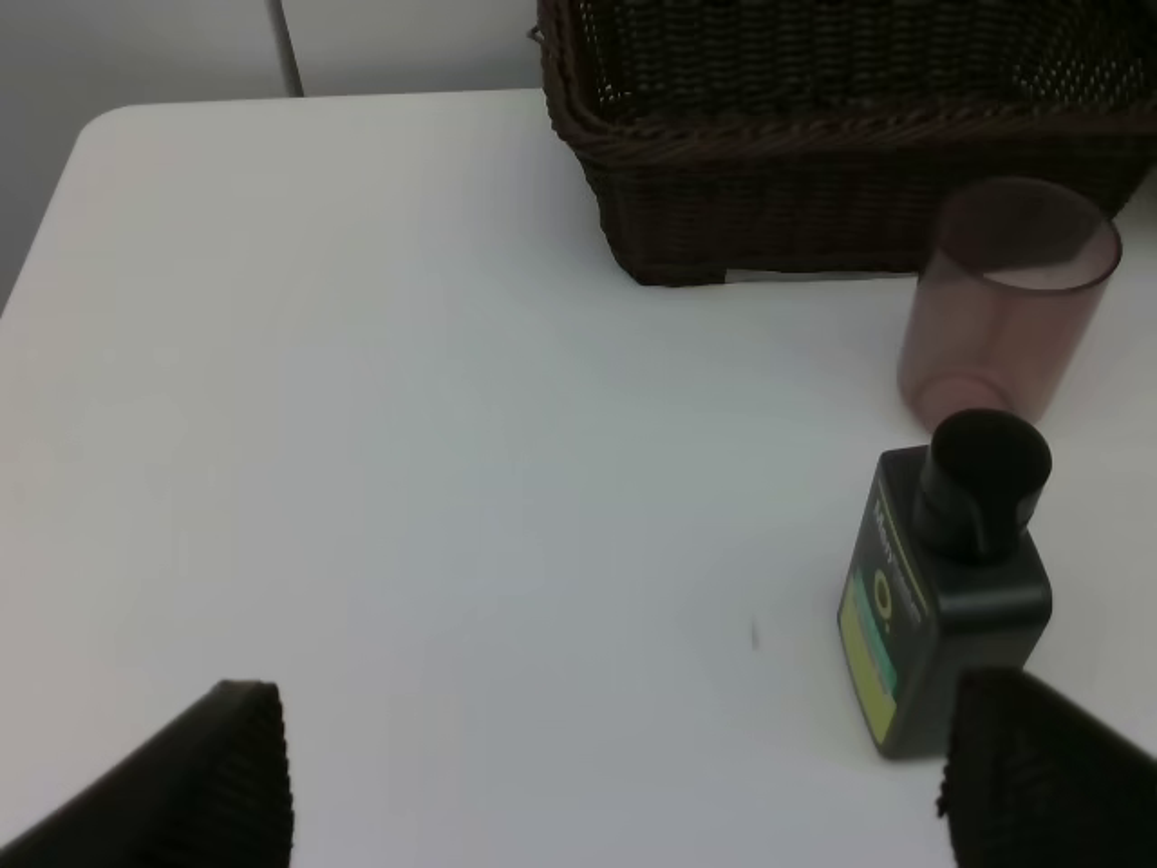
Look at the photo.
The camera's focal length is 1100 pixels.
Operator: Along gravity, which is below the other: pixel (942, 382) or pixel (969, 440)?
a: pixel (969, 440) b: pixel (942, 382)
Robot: b
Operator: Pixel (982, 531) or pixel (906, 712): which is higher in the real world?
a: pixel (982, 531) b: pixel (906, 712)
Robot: a
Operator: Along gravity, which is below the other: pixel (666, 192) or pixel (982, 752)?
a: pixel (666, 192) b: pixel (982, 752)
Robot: a
